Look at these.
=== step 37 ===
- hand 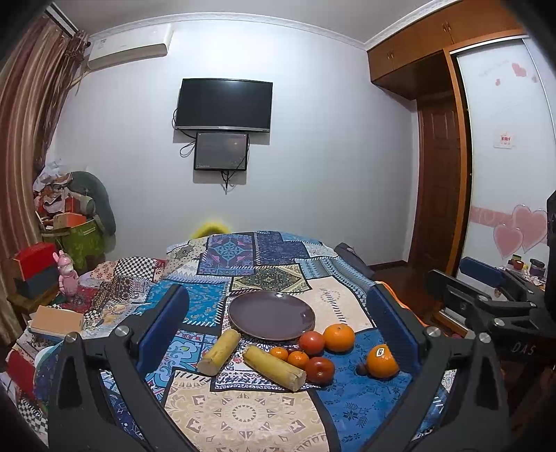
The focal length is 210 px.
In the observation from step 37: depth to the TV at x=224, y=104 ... 1.40 m
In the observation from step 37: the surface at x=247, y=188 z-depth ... 1.66 m
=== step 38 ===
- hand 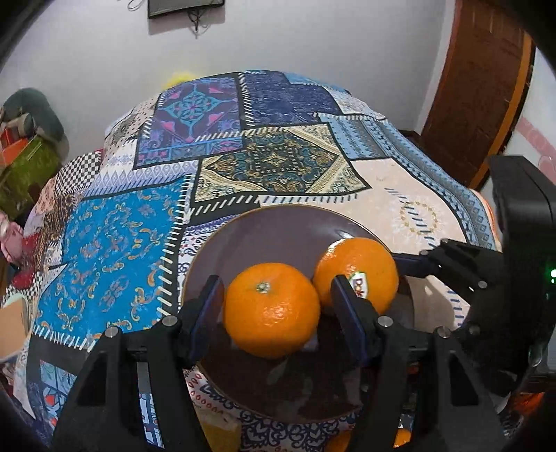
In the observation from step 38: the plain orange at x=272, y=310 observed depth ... 0.11 m
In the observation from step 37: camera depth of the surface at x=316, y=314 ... 0.48 m
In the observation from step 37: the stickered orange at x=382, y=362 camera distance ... 0.27 m
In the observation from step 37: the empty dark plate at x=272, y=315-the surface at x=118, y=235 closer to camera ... The empty dark plate at x=272, y=315
